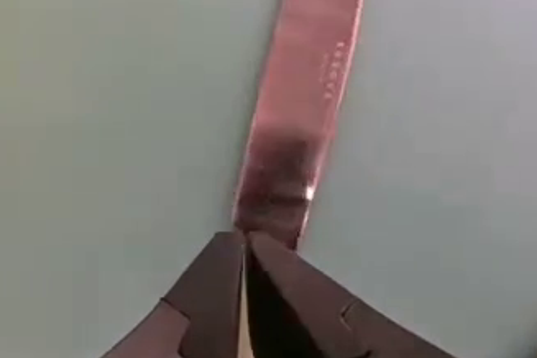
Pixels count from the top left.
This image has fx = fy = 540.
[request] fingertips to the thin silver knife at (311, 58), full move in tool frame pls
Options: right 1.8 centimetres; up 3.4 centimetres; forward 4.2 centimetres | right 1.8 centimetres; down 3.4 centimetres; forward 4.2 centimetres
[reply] right 1.8 centimetres; up 3.4 centimetres; forward 4.2 centimetres
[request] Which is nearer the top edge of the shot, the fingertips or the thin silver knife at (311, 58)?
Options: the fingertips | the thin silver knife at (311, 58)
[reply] the thin silver knife at (311, 58)
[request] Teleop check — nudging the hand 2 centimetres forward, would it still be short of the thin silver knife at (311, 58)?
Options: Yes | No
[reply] Yes
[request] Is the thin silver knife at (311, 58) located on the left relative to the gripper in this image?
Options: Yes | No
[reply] No
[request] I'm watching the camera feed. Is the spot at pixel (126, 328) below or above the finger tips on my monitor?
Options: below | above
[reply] below
